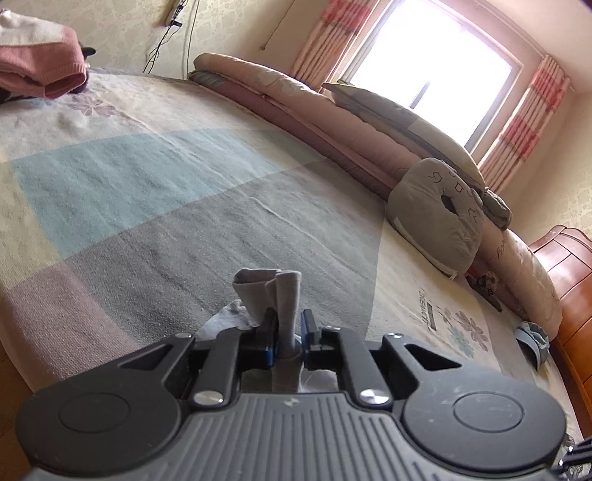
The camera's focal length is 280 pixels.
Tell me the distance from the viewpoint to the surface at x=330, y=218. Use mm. 487 millimetres
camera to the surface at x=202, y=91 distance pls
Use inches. 33.6 inches
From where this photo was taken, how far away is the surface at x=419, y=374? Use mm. 64 millimetres
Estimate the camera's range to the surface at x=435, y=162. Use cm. 74.8 centimetres
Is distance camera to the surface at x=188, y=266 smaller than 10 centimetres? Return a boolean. false
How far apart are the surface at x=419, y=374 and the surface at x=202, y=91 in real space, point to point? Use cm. 103.4 centimetres
